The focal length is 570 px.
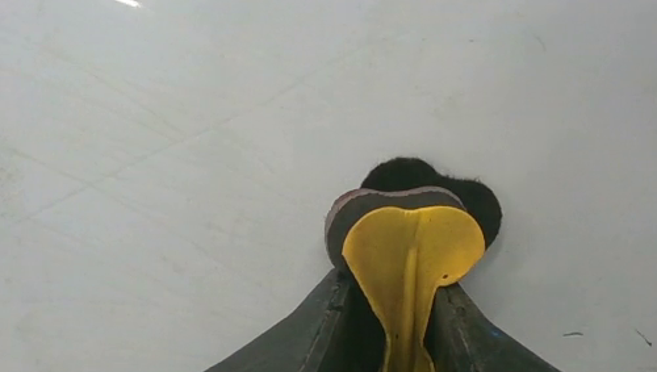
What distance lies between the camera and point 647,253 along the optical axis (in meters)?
0.147

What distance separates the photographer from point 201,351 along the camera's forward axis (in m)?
0.158

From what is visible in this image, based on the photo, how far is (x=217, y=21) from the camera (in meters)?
0.141

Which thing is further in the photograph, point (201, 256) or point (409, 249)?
point (201, 256)

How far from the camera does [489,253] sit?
0.149 metres

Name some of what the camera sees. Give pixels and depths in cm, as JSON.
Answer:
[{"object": "little yellow eraser", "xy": [405, 259], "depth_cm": 12.6}]

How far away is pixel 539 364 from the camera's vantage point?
0.268ft

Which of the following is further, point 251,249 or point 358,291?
point 251,249

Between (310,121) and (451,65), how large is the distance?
0.038 metres

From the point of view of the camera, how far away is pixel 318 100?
14.3cm

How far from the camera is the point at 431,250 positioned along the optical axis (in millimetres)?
126

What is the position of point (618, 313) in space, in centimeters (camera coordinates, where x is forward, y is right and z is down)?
(15.3, 8.4, 3.7)

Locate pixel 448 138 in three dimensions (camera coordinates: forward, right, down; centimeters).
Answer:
(14.3, 3.1, -1.2)

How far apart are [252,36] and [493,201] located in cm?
7.2

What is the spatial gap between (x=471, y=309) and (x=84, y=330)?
0.106m

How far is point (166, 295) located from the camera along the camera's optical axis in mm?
155

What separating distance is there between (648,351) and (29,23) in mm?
188
